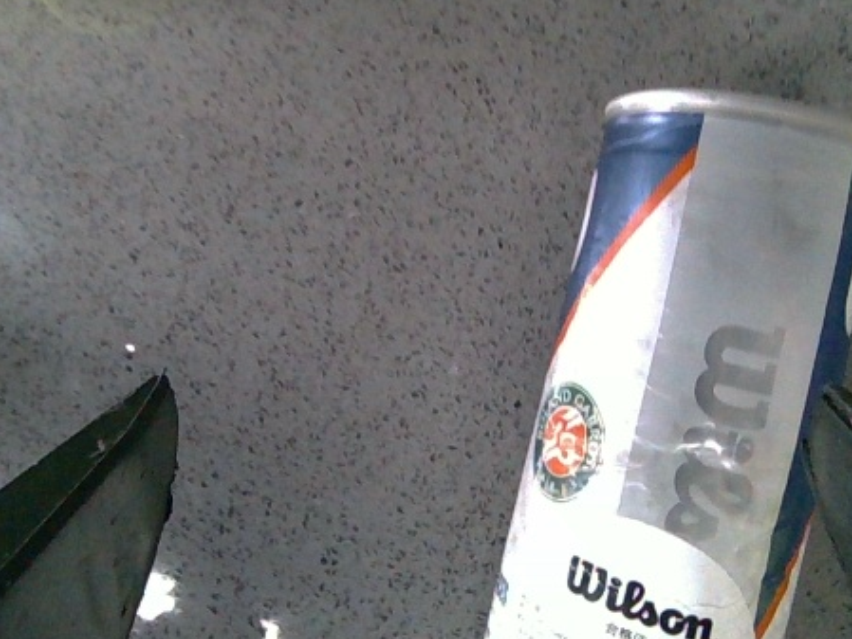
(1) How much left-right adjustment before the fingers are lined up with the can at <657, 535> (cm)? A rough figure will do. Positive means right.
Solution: 5
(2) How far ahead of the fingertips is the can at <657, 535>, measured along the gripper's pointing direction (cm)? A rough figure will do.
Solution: 4
